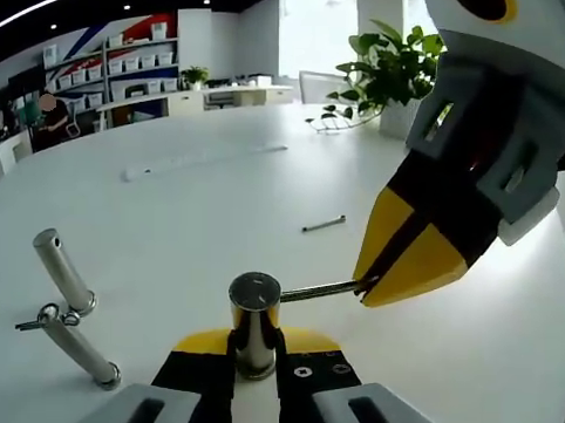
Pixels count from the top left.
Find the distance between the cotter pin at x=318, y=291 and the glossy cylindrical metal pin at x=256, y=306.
The distance from the cotter pin at x=318, y=291 to the glossy cylindrical metal pin at x=256, y=306 is 0.028 m.
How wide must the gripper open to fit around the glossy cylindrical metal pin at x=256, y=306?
The width across the glossy cylindrical metal pin at x=256, y=306 works out to 0.017 m.
